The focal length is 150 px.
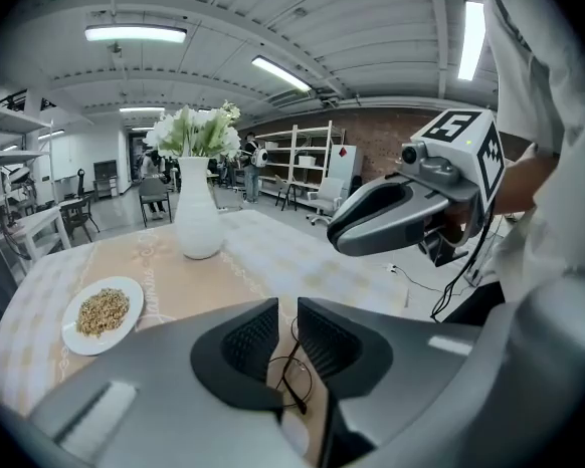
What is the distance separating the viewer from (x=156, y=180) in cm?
174.4

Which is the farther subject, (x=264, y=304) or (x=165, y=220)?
(x=165, y=220)

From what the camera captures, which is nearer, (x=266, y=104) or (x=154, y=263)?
(x=154, y=263)

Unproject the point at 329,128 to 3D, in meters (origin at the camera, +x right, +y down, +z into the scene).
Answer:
(0.763, -2.126, 2.597)

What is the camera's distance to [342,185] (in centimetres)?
261.6

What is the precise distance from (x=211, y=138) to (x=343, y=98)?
3.831 m

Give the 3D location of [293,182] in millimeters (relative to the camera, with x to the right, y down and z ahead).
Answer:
(17, -1252, 3507)

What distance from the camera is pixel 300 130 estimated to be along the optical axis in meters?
3.068

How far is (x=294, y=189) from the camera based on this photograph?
333.3 cm

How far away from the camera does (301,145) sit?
3599 mm

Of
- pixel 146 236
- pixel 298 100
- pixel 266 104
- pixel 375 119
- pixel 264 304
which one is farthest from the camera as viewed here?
pixel 266 104

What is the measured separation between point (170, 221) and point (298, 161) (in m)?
3.076

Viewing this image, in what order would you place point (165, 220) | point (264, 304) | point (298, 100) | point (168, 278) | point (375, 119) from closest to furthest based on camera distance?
point (264, 304) < point (168, 278) < point (165, 220) < point (375, 119) < point (298, 100)

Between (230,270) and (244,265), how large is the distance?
0.101 ft

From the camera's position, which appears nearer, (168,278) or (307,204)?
(168,278)

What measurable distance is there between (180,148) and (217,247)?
0.213 m

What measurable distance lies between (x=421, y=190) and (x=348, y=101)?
3720mm

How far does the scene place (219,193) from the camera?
3909 millimetres

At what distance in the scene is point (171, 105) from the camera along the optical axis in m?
2.662

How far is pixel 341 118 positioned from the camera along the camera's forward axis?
9.469 feet

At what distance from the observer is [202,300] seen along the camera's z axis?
7.92 inches

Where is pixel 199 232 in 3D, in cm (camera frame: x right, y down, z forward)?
(-17.8, -0.1, 26.1)

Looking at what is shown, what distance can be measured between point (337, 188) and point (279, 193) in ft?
4.661
